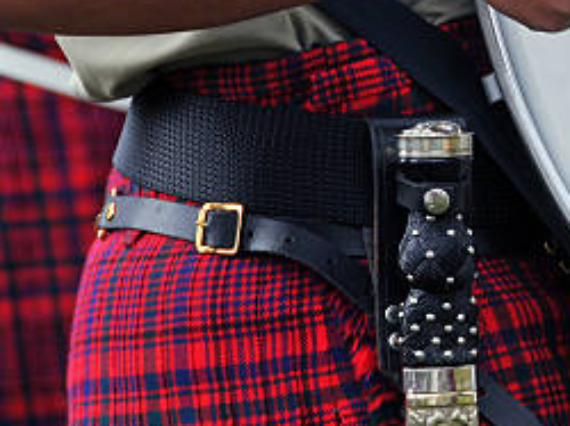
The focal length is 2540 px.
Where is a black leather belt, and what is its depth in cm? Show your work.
Position in the image: (279, 183)
Edges: (115, 156), (543, 238)
Apparent size = sqrt((543 - 115)^2 + (238 - 156)^2) = 436 px
Actual size: about 23.3 cm
Depth = focal length * actual size / apparent size = 2540 * 23.3 / 436 = 135.7 cm
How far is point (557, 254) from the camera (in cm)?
143.9
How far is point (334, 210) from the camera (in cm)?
135.2
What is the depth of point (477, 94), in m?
1.407
